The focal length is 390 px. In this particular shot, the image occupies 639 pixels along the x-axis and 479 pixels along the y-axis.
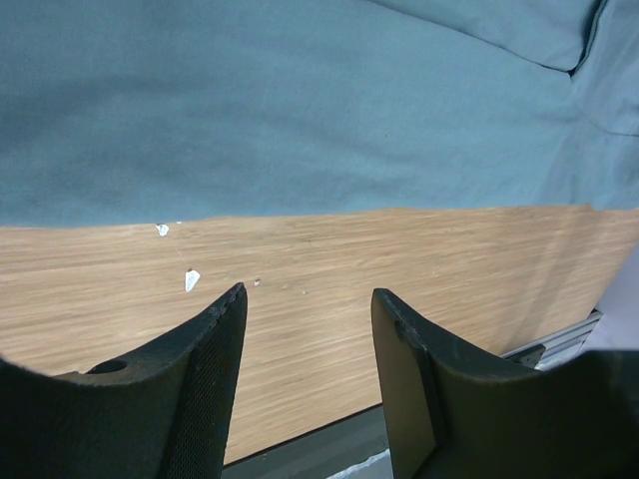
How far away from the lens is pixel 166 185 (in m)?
0.205

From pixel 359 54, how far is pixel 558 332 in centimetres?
67.4

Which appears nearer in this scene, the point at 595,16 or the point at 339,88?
the point at 339,88

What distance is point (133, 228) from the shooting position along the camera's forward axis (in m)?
0.210

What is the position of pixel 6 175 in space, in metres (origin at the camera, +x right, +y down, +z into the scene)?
(-0.136, -0.029, 0.168)

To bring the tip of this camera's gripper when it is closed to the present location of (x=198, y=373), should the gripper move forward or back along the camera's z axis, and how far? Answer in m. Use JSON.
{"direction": "back", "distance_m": 0.067}

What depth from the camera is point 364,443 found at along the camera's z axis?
496 millimetres

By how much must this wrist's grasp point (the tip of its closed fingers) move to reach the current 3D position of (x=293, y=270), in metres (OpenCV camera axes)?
(-0.017, 0.003, 0.136)

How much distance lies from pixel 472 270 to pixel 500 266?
52 mm

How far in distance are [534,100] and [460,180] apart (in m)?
0.088

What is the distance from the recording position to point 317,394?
1.272ft

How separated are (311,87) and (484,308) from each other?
1.244ft

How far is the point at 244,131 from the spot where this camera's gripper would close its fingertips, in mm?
107

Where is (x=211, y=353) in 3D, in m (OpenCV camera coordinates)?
(-0.026, 0.027, 0.093)

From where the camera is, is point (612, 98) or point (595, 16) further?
point (612, 98)

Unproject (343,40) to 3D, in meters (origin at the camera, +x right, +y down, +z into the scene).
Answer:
(0.013, -0.111, 0.214)

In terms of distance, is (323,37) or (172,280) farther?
(172,280)

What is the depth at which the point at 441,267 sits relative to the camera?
385 millimetres

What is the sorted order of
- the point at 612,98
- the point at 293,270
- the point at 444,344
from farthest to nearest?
the point at 612,98, the point at 293,270, the point at 444,344

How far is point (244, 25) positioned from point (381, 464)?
1.911 ft

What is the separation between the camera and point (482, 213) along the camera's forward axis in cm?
37.4

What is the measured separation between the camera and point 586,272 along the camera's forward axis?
2.010 ft

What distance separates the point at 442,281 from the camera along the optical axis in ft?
1.311

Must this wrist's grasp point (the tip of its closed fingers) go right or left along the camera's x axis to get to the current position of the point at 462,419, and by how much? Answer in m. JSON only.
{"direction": "right", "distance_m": 0.025}

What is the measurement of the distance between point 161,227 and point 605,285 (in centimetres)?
77.8

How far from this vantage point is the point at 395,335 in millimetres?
101

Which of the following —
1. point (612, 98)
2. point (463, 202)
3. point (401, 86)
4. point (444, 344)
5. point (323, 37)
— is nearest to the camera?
point (444, 344)
